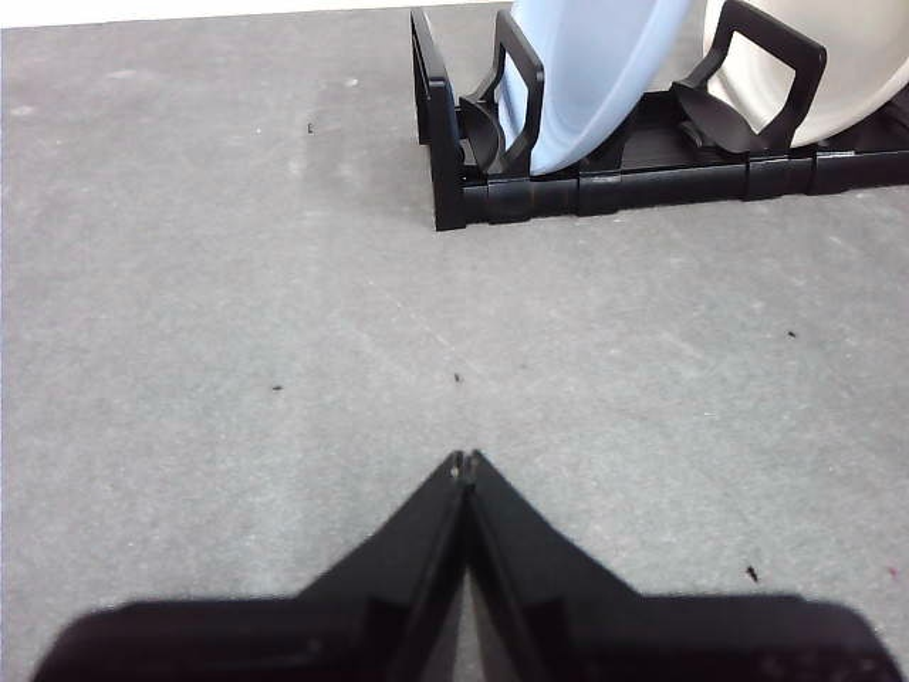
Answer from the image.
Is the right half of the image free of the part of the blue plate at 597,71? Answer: No
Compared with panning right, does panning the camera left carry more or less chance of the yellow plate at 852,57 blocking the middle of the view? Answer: Less
